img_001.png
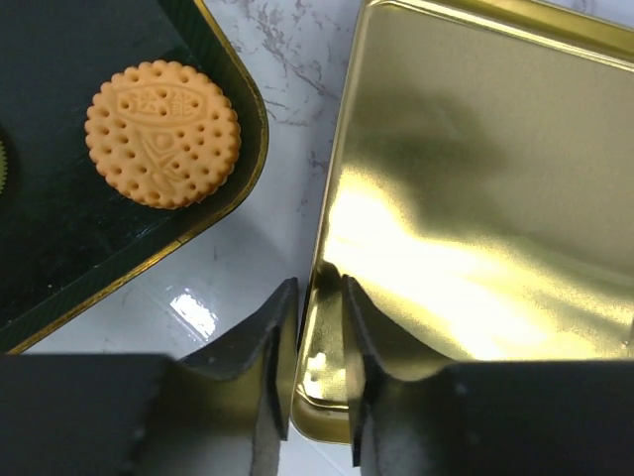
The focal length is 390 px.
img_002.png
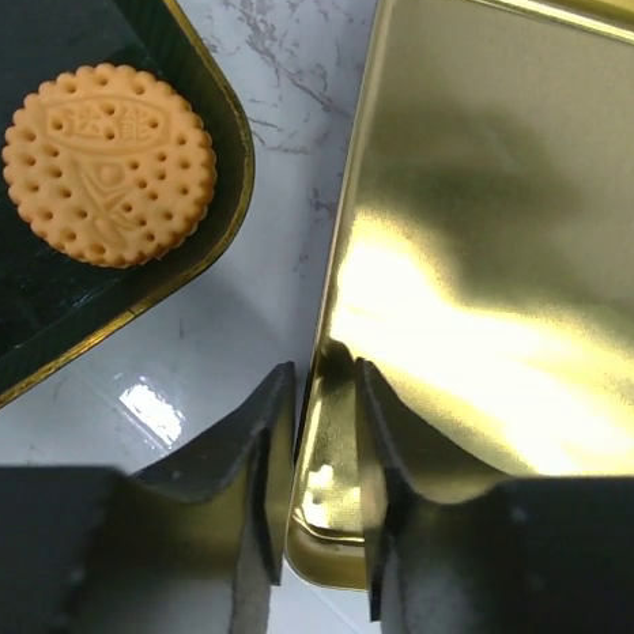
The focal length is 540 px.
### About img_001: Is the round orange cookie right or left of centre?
left

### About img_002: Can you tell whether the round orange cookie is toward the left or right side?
left

